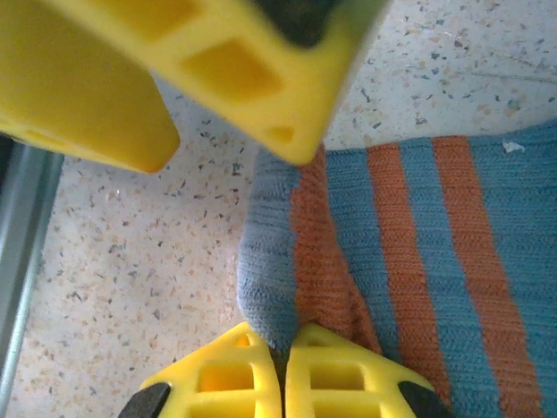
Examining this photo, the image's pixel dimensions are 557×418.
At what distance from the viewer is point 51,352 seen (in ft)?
0.43

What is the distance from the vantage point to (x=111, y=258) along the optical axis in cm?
13.6

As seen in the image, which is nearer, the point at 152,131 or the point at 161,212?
the point at 152,131

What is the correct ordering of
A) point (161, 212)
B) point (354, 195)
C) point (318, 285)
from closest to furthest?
point (318, 285) → point (354, 195) → point (161, 212)

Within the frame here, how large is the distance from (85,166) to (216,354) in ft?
0.39

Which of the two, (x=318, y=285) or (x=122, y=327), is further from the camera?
(x=122, y=327)

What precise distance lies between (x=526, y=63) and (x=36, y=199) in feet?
0.66

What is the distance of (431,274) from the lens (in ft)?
0.32

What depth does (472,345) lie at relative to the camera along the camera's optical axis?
0.291 feet

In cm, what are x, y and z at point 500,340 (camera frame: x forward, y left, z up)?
(8.8, -5.7, -3.4)

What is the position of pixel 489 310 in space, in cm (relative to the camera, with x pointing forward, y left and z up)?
(9.1, -5.5, -2.7)

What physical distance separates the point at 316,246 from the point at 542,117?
81 millimetres

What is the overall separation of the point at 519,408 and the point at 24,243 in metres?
0.19

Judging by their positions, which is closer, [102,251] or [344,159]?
[344,159]

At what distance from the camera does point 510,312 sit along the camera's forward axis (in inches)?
3.52

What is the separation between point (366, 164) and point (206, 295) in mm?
69

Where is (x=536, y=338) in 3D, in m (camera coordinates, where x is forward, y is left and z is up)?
(0.086, -0.065, -0.032)

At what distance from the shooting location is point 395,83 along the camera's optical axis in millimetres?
122

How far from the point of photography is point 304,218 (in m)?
0.09

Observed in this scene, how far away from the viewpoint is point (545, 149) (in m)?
0.10

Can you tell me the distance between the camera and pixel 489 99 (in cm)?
11.1

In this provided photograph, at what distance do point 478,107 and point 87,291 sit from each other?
15.4 cm

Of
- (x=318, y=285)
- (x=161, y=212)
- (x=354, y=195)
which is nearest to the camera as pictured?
(x=318, y=285)
